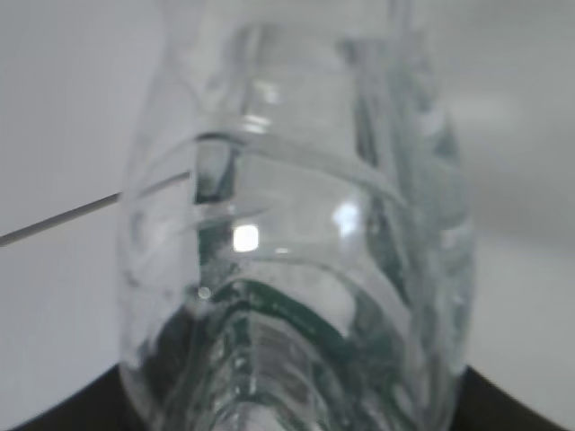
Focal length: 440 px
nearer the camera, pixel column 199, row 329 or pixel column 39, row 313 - Pixel column 199, row 329
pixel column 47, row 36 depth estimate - 336mm
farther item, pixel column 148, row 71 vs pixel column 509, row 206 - Pixel column 148, row 71
